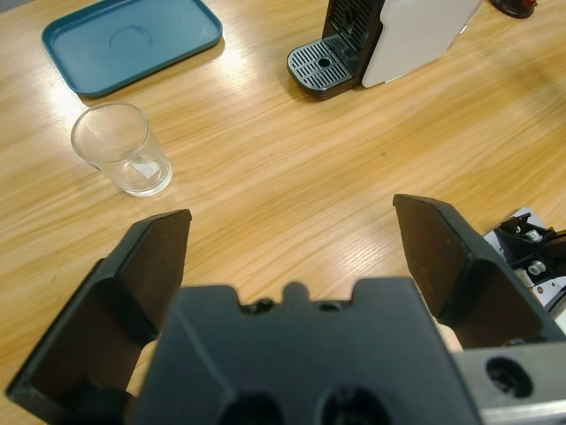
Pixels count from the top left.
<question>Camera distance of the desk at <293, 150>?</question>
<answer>14.4 inches.</answer>
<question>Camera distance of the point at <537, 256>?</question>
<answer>12.0 inches.</answer>
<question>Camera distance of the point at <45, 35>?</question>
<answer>14.6 inches.</answer>
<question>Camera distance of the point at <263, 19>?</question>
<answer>17.1 inches.</answer>
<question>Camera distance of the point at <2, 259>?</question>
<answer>11.3 inches.</answer>
